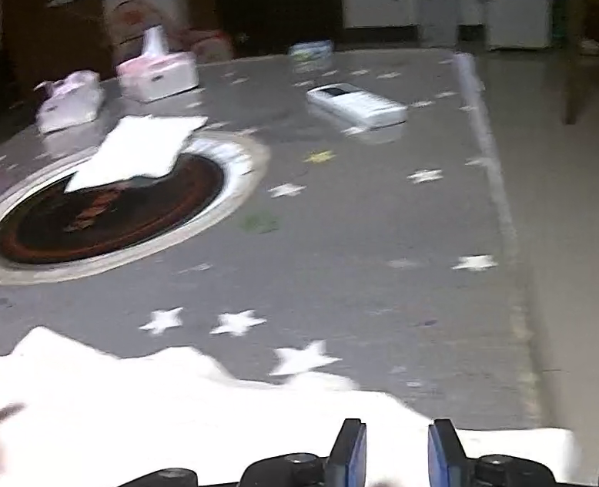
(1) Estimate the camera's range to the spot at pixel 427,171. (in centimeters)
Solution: Roughly 47.0 cm
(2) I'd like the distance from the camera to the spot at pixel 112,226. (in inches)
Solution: Roughly 18.4 in
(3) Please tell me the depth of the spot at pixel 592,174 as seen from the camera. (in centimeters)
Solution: Roughly 202.6 cm
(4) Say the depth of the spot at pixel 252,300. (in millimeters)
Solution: Roughly 336 mm
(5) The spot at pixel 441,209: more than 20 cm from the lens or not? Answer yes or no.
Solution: Yes
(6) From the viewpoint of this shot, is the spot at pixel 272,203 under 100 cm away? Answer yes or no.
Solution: Yes
